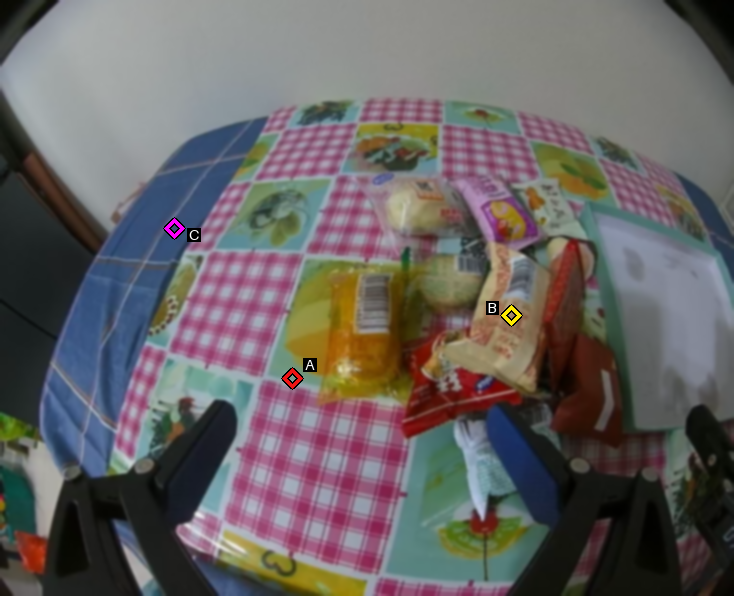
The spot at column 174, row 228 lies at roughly 35.7 centimeters from the camera.
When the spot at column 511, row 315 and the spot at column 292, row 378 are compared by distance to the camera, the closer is the spot at column 511, row 315.
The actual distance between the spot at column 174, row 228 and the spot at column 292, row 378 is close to 30.8 centimeters.
